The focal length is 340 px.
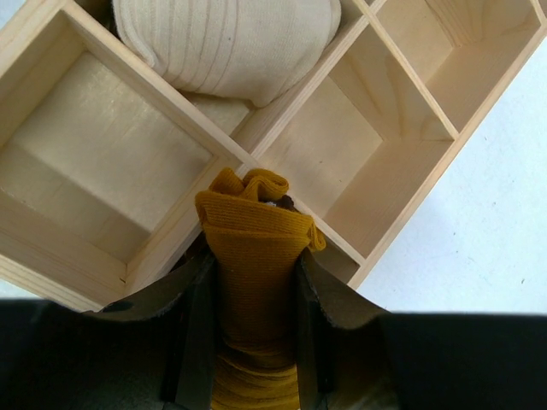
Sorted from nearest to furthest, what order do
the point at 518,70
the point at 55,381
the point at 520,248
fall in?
the point at 55,381 < the point at 518,70 < the point at 520,248

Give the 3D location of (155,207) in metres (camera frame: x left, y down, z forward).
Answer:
(0.058, 0.000, 0.167)

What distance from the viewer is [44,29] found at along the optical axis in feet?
0.33

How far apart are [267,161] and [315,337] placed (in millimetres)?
120

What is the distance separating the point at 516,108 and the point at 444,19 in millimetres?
97

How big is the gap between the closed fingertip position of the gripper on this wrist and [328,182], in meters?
0.07

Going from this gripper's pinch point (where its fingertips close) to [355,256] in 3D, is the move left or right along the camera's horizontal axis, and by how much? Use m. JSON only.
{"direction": "right", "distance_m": 0.044}

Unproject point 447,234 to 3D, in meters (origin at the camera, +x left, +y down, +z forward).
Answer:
(-0.128, 0.020, 0.244)

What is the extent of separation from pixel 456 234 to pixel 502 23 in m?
0.14

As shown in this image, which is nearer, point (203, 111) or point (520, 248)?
point (203, 111)

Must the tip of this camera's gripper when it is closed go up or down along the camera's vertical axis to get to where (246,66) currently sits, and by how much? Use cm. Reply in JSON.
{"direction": "up", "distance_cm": 7.0}

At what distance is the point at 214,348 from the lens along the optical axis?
12.1 cm

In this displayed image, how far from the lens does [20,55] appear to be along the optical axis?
0.326 feet

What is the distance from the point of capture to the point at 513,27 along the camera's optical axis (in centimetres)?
17.2

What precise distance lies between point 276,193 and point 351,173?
0.286ft

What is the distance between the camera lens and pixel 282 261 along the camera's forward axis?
0.391ft

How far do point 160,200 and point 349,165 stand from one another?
0.11 metres

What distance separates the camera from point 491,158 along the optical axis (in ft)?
0.80

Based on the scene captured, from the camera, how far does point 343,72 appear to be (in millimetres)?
173

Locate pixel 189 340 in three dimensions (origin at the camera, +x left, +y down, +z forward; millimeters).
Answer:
(21, 34, 84)

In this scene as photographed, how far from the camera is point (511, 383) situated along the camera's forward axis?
3.0cm

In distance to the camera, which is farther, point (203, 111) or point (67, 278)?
point (203, 111)

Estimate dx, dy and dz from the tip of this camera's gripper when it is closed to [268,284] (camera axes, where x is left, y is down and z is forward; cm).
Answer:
(-0.5, 1.0, -2.8)

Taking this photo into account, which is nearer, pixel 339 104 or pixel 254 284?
pixel 254 284

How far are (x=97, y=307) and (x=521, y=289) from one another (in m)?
0.33

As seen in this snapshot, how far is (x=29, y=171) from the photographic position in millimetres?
145

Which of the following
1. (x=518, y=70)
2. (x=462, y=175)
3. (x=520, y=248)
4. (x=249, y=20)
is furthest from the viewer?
(x=520, y=248)
